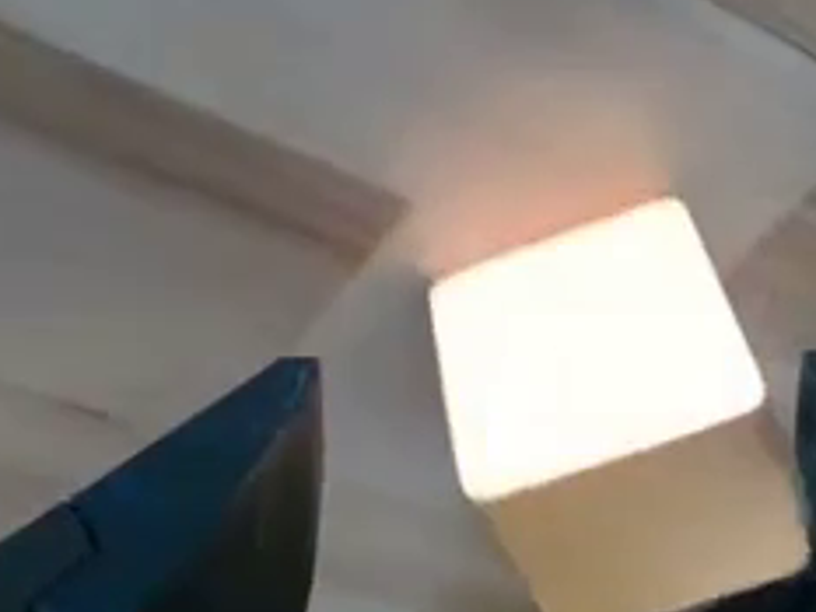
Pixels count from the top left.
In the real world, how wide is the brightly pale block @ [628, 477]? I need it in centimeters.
Approx. 3.0 cm

